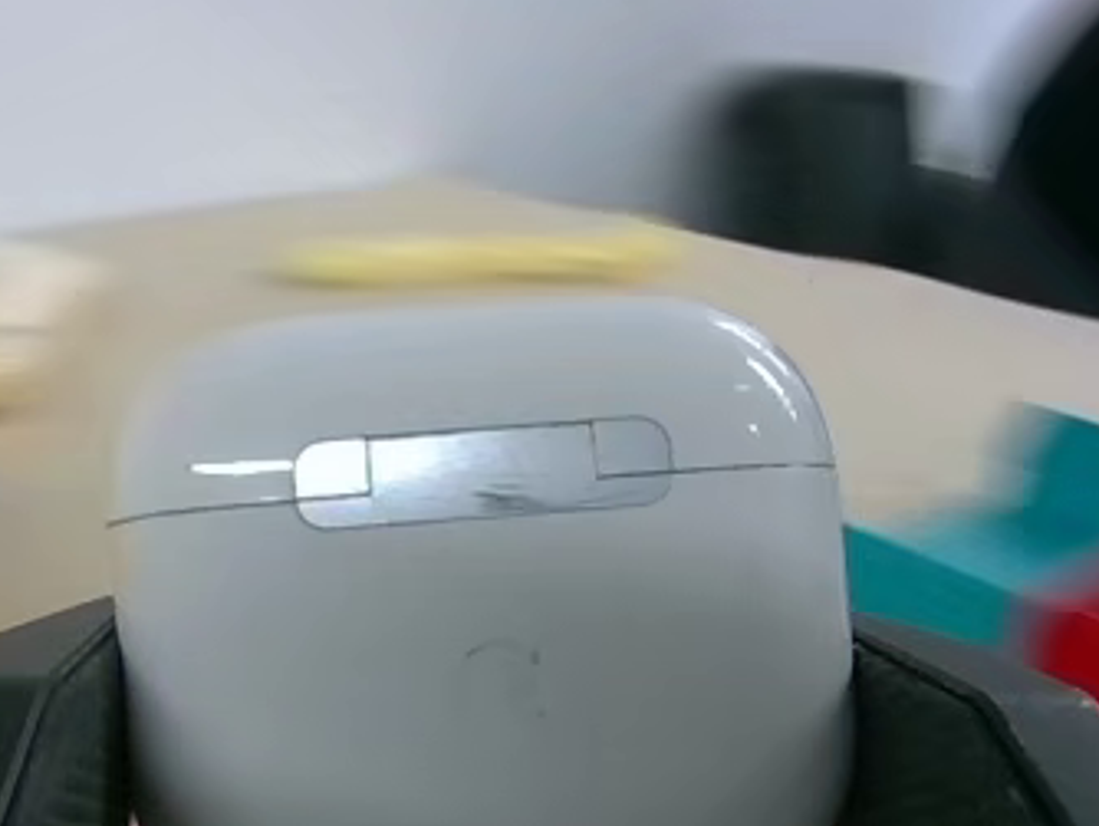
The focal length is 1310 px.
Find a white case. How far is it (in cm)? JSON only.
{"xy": [482, 577], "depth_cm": 8.8}
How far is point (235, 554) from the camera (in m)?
0.089
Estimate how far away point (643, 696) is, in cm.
8.8
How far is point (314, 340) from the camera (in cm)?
9.1
